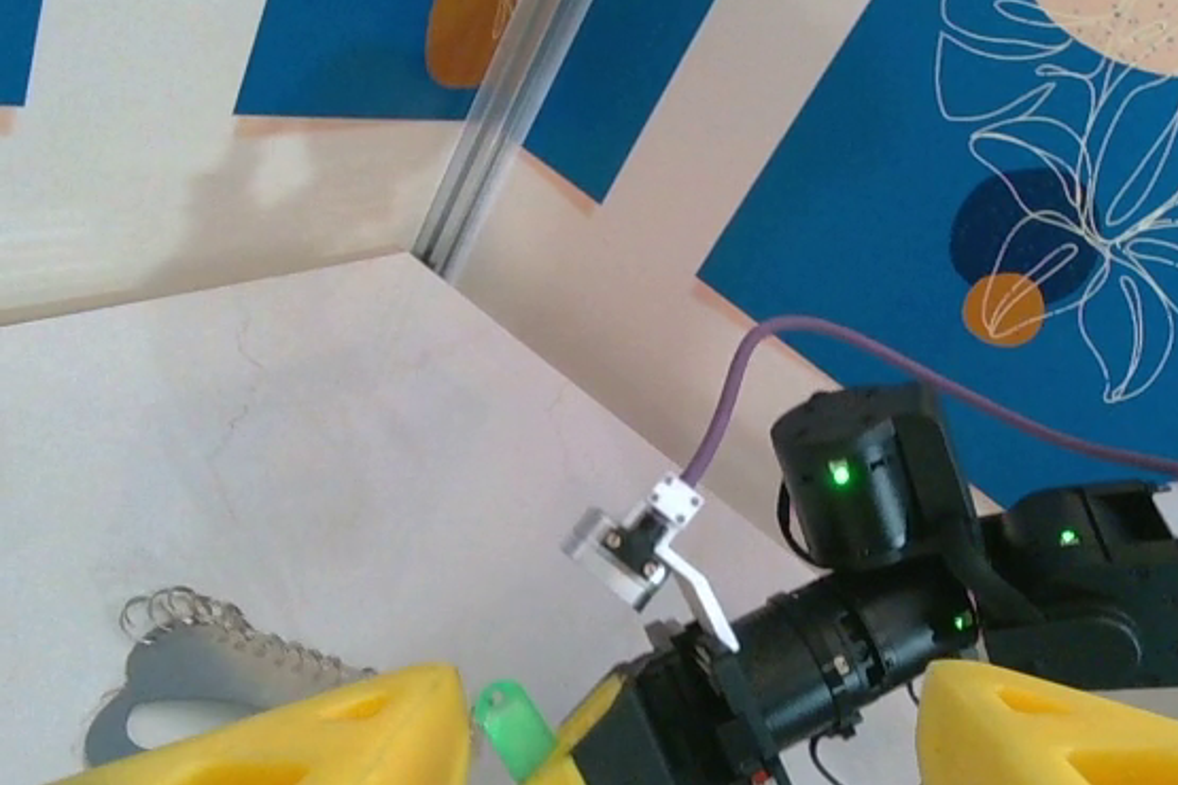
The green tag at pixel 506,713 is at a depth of 0.33 metres.
